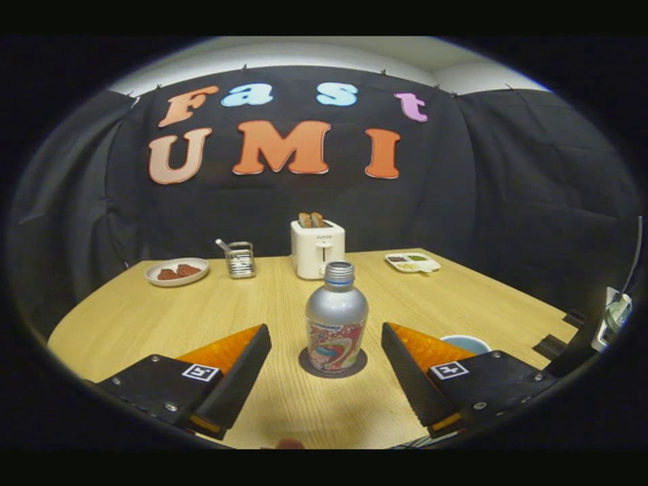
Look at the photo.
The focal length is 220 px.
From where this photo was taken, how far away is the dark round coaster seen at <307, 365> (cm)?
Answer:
Depth: 24.2 centimetres.
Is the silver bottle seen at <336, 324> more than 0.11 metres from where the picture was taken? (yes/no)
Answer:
yes
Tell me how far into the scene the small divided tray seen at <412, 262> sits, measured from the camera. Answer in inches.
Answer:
25.6 inches from the camera.
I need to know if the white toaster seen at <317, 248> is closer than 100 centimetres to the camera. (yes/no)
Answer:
yes
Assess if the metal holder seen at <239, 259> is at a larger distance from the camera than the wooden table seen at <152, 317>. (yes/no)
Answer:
yes
